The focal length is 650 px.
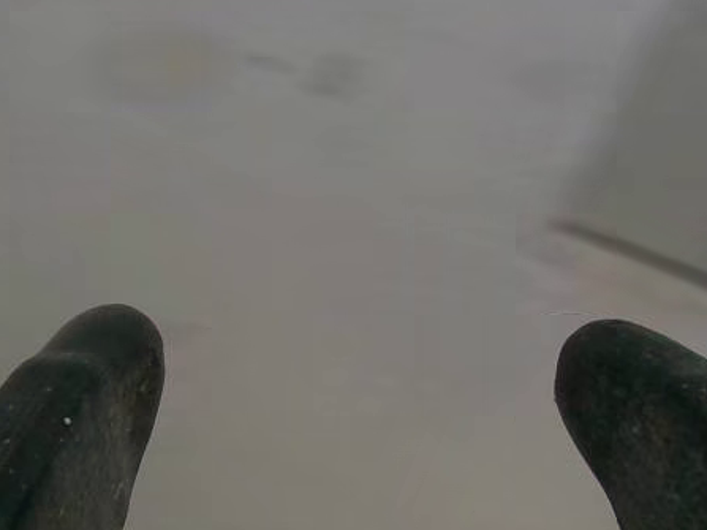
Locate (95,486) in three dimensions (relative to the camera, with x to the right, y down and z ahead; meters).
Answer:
(-0.030, 0.026, 0.072)

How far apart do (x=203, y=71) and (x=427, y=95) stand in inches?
4.84

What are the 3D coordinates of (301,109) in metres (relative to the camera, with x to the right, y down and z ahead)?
(-0.028, -0.084, 0.354)

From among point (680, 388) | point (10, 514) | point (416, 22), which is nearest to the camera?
point (10, 514)

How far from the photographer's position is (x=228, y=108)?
360mm

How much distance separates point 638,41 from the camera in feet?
1.043

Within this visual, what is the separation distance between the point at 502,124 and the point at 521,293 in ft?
0.304

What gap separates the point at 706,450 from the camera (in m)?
0.070

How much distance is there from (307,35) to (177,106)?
84 millimetres

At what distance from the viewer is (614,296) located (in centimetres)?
35.6

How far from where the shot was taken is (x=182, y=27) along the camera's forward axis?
0.349 meters

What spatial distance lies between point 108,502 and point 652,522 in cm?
6.7

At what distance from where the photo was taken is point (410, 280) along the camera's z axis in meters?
0.373

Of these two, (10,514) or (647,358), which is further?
(647,358)

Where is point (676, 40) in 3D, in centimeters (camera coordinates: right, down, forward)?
(15.1, -10.5, 31.5)

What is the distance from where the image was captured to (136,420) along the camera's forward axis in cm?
8.9

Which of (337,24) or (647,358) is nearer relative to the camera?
(647,358)

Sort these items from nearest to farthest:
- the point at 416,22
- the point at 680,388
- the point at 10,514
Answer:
1. the point at 10,514
2. the point at 680,388
3. the point at 416,22

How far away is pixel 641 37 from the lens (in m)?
0.317

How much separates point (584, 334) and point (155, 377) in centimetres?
6.6

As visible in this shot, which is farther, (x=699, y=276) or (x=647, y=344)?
(x=699, y=276)

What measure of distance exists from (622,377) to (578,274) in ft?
0.923

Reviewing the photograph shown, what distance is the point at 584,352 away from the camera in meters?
0.098
